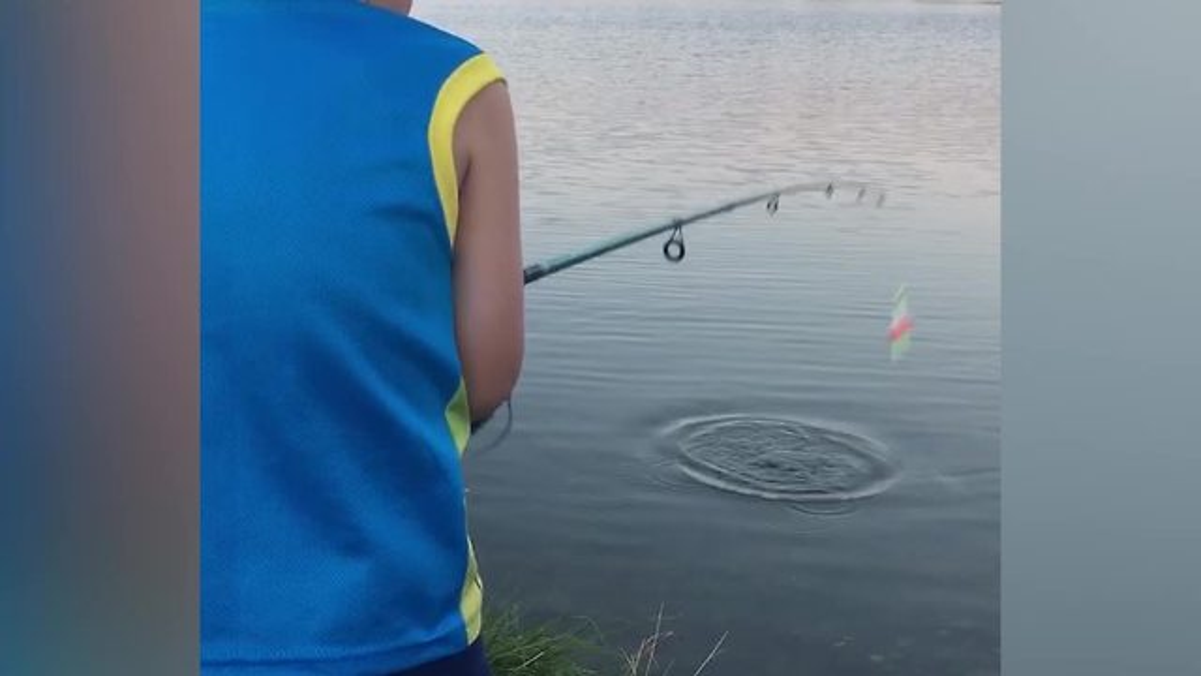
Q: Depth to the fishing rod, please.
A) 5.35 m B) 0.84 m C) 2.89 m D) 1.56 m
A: C
